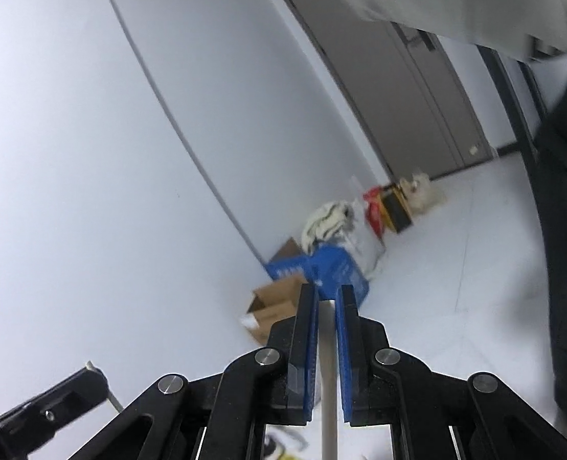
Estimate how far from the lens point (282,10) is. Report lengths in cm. 199.7 cm.
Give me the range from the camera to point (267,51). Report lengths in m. About 1.810 m from the camera.
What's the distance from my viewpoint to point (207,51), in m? About 1.454 m from the camera.
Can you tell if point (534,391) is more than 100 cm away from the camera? no
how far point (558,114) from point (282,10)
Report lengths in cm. Roughly 240.9 cm in a straight line.
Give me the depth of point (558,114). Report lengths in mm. That's 195 mm.
